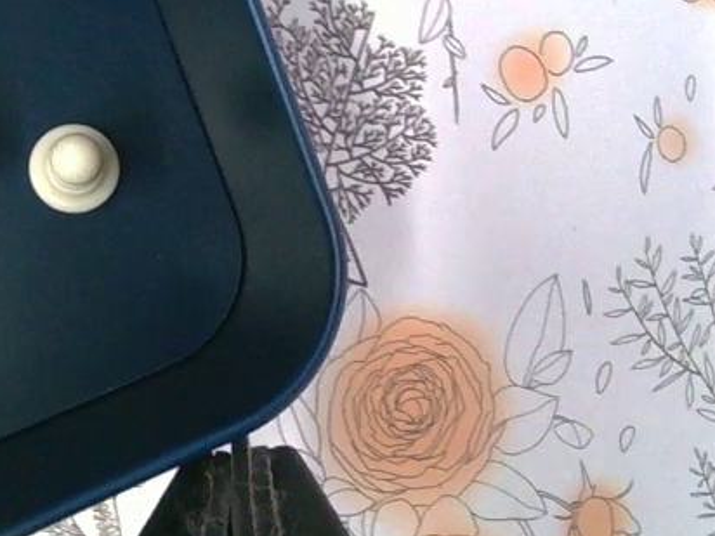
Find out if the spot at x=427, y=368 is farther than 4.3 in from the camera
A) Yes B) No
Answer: A
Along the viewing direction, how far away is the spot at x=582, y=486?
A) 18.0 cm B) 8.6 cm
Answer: A
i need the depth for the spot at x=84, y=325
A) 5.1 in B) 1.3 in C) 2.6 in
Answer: A
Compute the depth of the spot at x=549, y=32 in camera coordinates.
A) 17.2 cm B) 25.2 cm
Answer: A
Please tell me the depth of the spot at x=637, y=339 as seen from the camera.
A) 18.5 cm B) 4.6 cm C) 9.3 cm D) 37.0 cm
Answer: A
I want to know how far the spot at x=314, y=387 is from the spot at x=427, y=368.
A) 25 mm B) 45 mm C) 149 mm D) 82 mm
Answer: A
